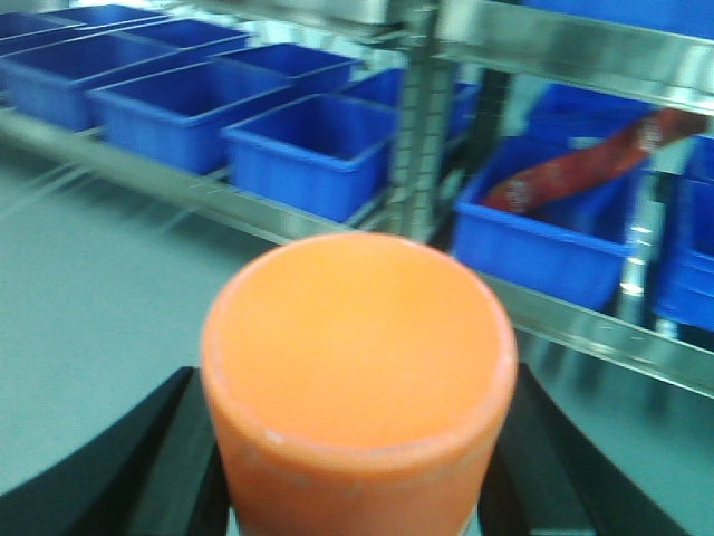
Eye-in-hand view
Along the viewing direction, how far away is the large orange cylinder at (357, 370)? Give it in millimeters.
87 mm

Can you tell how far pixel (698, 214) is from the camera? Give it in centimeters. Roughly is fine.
142 cm

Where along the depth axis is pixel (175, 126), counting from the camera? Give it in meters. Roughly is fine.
1.41 m

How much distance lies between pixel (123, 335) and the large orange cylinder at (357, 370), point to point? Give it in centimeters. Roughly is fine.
156 cm

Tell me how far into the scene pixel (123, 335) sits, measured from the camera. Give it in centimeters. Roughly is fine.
150 cm

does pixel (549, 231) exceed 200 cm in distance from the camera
No

